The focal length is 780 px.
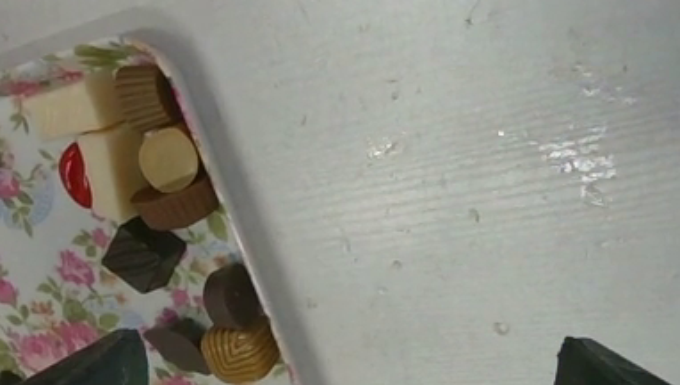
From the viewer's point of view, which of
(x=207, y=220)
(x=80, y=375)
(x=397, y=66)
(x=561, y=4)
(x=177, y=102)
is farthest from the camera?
(x=207, y=220)

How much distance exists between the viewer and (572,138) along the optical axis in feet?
0.835

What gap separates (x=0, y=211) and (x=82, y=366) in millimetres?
262

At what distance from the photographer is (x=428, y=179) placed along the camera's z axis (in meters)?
0.278

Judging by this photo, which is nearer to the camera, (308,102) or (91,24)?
(308,102)

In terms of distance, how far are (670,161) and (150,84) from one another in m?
0.181

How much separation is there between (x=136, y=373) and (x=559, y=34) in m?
0.170

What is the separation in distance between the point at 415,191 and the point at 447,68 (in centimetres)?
4.7

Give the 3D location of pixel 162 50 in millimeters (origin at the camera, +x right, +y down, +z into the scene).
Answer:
(-66, -53, 297)

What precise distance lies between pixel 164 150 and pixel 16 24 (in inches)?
3.38

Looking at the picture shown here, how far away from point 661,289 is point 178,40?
7.69 inches

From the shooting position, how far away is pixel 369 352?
316 mm

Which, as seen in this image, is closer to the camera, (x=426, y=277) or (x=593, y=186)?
(x=593, y=186)

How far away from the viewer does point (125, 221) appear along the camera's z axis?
308 millimetres

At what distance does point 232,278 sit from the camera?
1.009 feet

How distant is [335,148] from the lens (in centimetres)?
28.7

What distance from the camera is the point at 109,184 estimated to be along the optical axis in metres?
0.302

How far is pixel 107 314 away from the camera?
35.5 centimetres

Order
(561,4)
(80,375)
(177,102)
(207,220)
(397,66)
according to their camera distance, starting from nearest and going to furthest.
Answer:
(80,375)
(561,4)
(397,66)
(177,102)
(207,220)

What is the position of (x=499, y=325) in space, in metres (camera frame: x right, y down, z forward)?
(0.061, 0.051, 0.290)

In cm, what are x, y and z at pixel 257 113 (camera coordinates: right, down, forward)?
(-3.1, -2.9, 29.3)

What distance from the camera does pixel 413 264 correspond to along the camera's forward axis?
294mm

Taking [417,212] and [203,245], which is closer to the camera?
[417,212]
